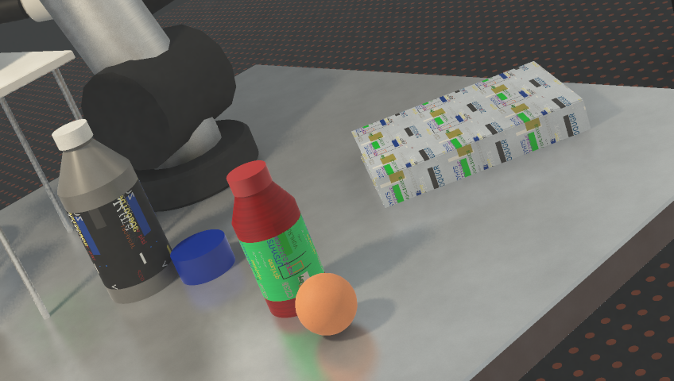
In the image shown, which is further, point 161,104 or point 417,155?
point 161,104

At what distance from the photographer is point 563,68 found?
2.850 meters

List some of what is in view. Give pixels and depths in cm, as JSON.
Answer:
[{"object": "ball", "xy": [326, 304], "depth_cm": 66.2}, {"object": "bottle", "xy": [112, 216], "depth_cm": 80.7}, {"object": "book", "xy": [468, 132], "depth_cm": 84.4}, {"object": "cylinder", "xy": [203, 257], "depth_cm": 81.7}]

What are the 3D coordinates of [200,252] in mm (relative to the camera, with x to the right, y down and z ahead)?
(-113, 52, 822)

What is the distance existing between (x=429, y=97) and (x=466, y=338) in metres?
0.446

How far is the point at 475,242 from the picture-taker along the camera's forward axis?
0.732 m

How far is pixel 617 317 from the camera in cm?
174.0

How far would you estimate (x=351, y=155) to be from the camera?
3.157 feet

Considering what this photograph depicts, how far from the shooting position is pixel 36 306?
35.48 inches

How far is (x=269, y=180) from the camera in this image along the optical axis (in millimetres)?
701

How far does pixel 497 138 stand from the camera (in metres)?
0.825

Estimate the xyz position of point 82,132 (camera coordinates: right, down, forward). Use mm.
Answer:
(-205, -47, 800)

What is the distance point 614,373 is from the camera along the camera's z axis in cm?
161.0

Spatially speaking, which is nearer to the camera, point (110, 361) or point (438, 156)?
point (110, 361)

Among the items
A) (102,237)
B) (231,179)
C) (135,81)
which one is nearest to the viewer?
(231,179)

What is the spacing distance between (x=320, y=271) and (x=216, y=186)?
0.941ft

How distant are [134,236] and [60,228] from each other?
275mm

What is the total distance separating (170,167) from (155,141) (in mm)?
45
